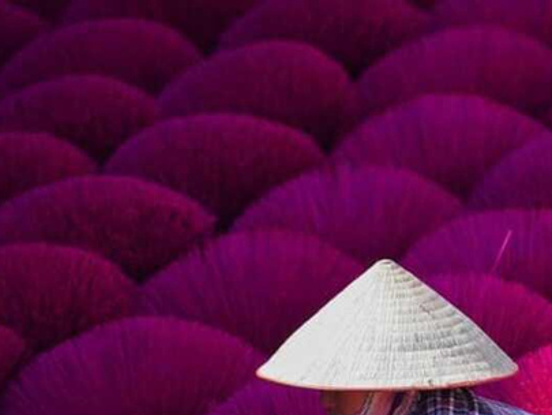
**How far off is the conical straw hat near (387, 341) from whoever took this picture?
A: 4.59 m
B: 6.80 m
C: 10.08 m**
A

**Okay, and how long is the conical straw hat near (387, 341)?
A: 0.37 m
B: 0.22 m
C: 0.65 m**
A

